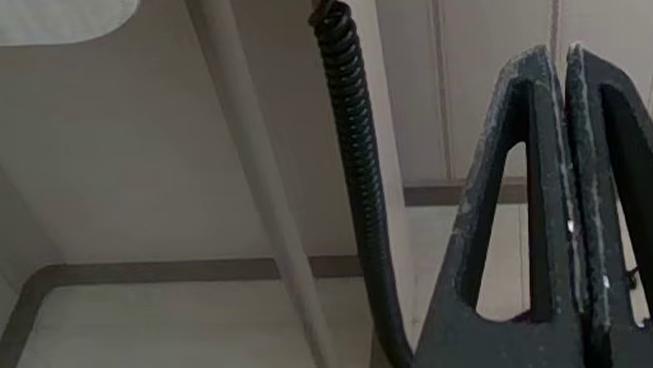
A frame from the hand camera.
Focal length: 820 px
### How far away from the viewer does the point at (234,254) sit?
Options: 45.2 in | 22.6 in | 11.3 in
45.2 in

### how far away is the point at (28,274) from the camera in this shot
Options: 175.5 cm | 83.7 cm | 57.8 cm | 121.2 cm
121.2 cm

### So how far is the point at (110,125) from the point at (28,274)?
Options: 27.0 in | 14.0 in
14.0 in

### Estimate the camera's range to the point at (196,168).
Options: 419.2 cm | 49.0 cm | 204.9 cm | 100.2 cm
100.2 cm

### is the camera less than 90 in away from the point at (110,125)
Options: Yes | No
Yes

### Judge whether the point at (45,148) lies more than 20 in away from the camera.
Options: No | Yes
Yes

